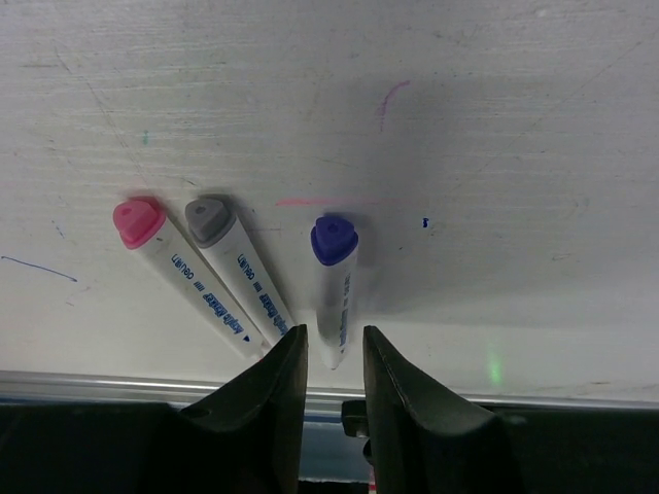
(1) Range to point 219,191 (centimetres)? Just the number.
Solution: 10.4
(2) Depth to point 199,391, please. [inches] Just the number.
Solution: 10.5
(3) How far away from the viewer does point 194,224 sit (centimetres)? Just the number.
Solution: 10.1
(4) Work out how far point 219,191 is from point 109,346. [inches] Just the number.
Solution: 6.0
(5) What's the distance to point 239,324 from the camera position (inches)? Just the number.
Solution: 6.3
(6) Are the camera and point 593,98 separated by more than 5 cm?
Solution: Yes
